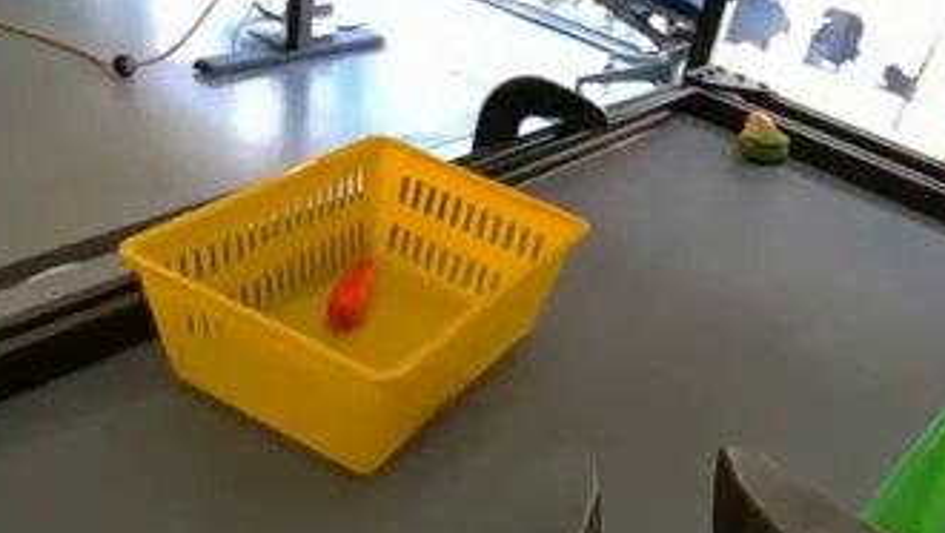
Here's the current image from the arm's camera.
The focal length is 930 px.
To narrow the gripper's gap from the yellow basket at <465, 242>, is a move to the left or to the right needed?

left

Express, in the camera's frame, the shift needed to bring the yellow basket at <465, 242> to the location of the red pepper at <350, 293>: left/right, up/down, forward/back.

1.8 inches left, 1.0 inches down, 1.0 inches back

